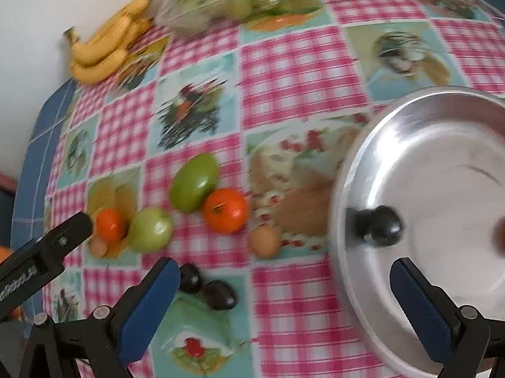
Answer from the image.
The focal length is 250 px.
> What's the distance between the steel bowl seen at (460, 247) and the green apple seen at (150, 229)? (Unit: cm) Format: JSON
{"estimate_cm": 26}
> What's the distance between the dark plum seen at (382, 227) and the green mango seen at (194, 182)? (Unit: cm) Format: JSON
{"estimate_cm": 15}
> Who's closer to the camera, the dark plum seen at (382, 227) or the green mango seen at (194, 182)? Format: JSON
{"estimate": "dark plum"}
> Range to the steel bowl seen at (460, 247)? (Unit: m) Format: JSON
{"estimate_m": 0.16}
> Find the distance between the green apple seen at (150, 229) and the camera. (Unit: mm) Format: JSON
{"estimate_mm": 191}
